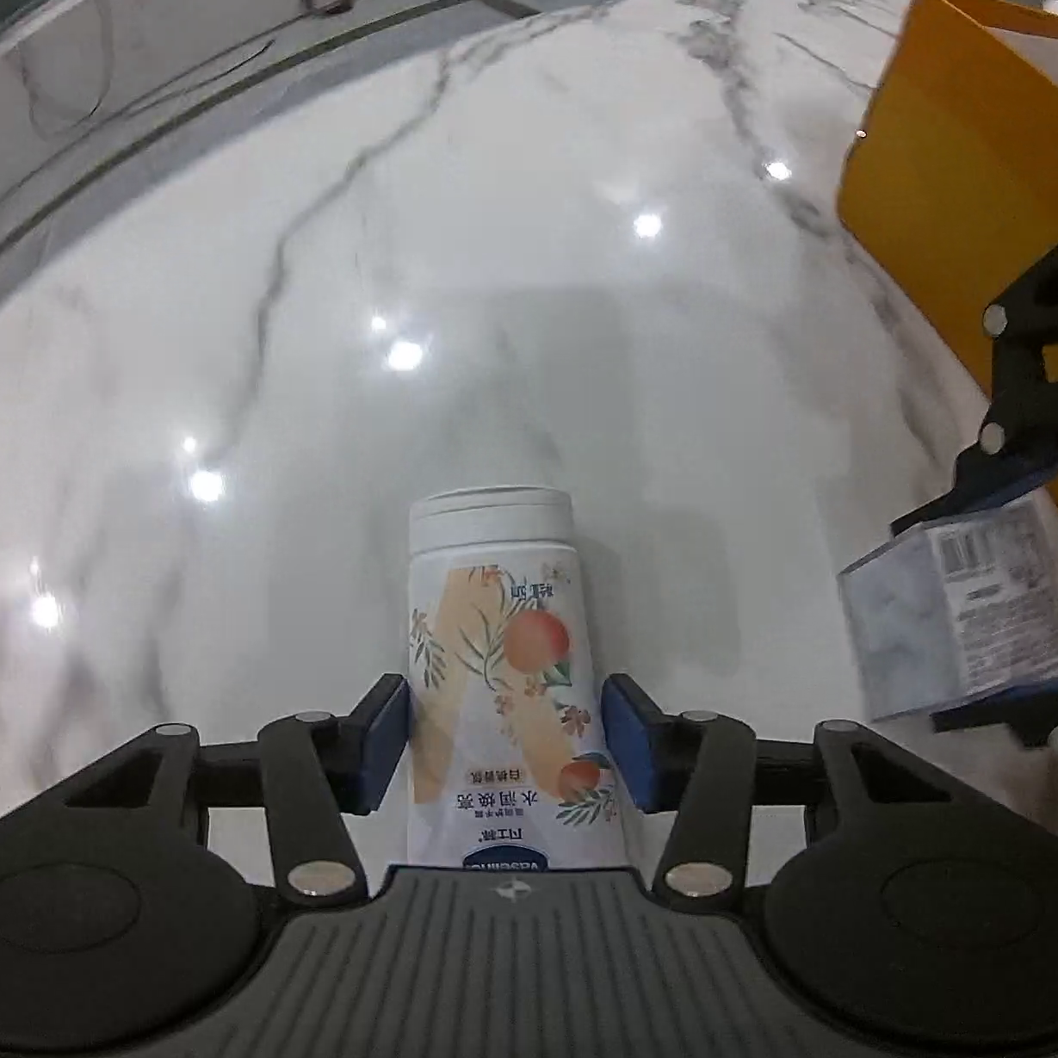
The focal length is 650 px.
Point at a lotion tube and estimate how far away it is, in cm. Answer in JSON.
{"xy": [493, 671], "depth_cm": 13.0}
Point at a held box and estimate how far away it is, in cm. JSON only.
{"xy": [965, 609], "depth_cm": 11.3}
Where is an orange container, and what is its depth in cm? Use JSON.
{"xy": [965, 178], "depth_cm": 14.4}
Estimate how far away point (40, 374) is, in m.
0.198
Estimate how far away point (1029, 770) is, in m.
0.135
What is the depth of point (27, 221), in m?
0.845
